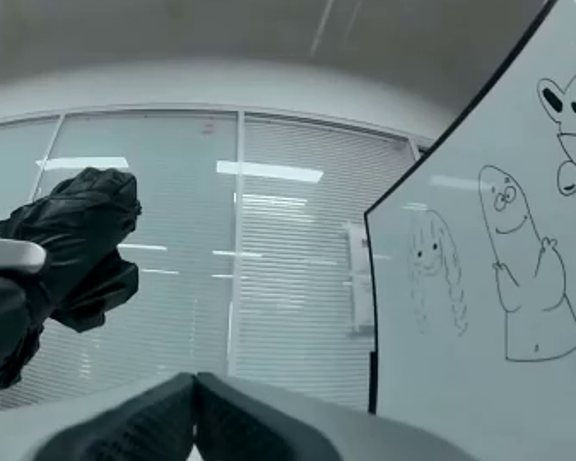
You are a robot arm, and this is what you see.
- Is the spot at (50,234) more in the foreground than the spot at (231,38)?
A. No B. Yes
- B. Yes
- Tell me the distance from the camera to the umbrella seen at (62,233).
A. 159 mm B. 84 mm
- A. 159 mm
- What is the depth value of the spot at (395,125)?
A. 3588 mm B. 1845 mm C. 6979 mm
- B. 1845 mm
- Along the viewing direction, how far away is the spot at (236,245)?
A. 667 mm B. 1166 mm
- B. 1166 mm
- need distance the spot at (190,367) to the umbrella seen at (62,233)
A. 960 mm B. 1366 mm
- A. 960 mm
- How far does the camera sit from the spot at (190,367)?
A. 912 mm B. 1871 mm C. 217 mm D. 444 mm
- A. 912 mm
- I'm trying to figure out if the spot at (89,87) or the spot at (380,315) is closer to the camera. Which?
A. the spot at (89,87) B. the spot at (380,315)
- B. the spot at (380,315)
